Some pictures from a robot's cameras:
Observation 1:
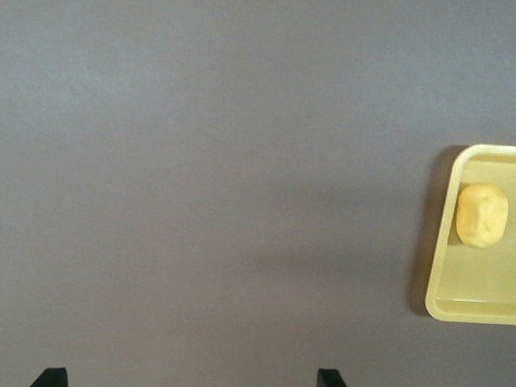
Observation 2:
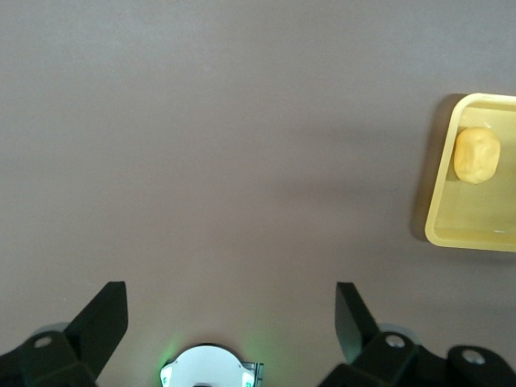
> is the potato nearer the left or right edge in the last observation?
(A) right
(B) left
(A)
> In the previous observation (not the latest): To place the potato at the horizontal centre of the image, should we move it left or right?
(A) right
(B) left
(B)
